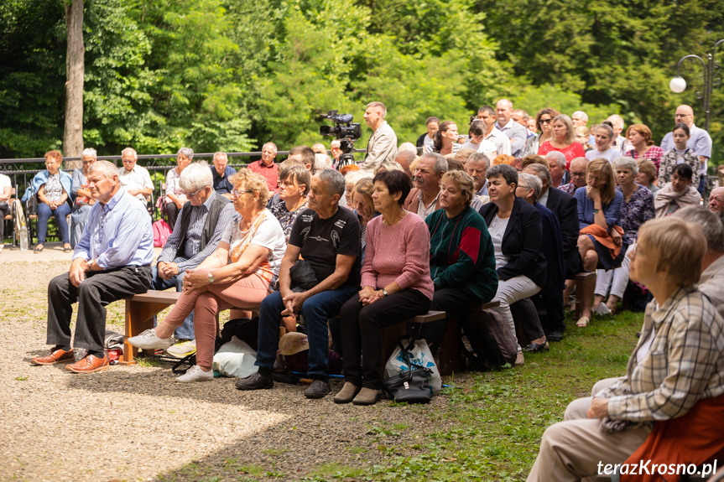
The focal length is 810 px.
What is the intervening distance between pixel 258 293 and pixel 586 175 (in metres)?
3.67

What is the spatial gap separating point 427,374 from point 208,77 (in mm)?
18245

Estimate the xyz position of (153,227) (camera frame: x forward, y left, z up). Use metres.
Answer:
(11.95, 3.06, 0.20)

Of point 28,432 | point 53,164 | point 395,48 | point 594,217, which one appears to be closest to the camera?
point 28,432

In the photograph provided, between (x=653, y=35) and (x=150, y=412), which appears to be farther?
(x=653, y=35)

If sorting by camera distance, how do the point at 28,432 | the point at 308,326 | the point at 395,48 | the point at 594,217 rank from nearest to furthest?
1. the point at 28,432
2. the point at 308,326
3. the point at 594,217
4. the point at 395,48

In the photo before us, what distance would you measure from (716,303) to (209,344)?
3504mm

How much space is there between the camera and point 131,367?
620 cm

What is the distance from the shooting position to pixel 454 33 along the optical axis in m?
29.1

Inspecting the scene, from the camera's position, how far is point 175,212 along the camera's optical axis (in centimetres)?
1200

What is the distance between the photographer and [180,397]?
5.29 metres

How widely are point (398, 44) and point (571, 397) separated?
2556 cm

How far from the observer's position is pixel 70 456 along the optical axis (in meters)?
4.20

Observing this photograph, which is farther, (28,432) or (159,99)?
(159,99)

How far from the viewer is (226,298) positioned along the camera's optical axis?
5.79 m

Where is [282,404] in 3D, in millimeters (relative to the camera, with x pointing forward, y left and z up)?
(5137, 503, -1033)

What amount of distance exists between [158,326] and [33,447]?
1.75m

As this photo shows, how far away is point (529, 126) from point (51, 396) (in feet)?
28.0

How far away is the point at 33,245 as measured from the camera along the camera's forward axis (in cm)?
1353

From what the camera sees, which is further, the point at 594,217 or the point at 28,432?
the point at 594,217

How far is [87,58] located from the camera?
2025 cm

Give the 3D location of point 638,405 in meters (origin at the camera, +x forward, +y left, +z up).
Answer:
(2.81, -0.96, -0.57)

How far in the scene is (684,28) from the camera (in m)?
30.4
